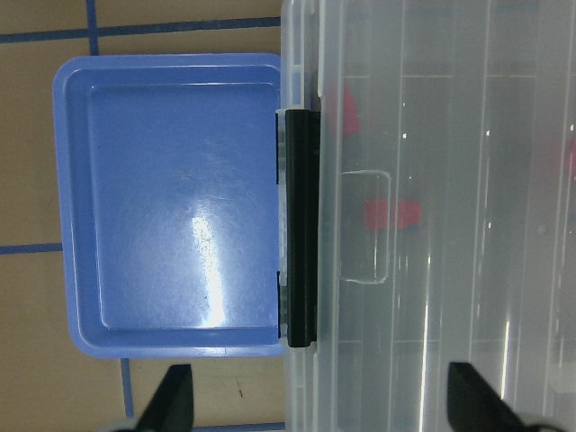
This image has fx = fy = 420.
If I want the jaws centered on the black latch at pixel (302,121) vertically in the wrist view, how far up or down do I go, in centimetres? 11.2 cm up
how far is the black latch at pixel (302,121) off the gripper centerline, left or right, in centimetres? 0.3 cm to the left
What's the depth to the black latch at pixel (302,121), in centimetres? approximately 30.4 cm
